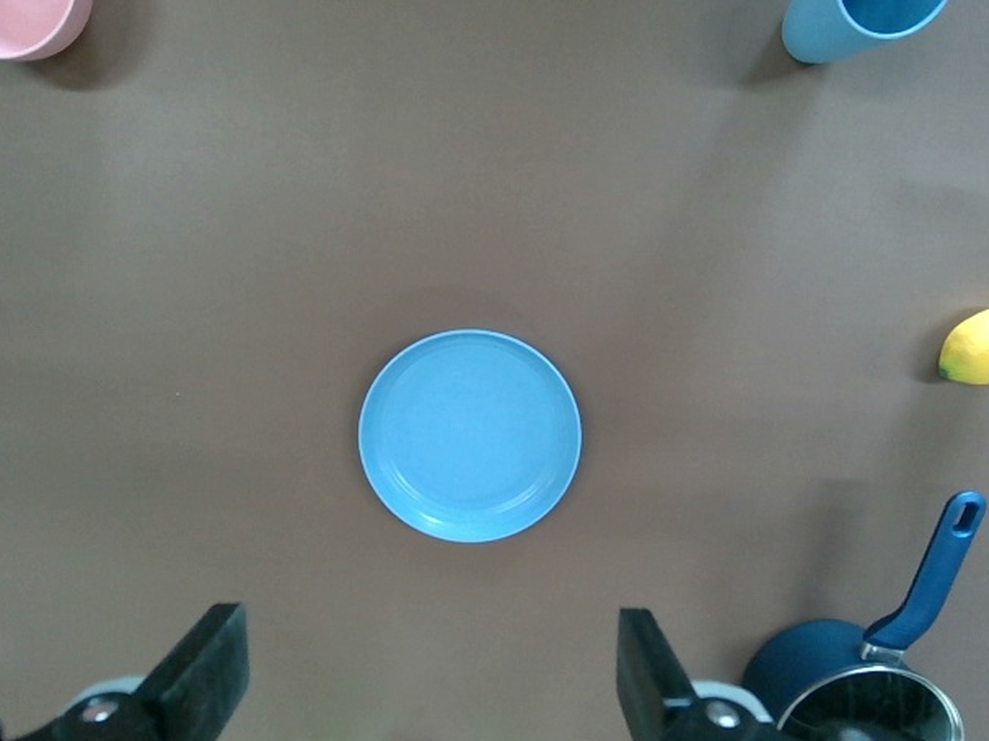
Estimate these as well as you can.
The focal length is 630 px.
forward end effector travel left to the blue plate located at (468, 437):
41.8 centimetres
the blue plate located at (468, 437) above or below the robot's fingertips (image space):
above
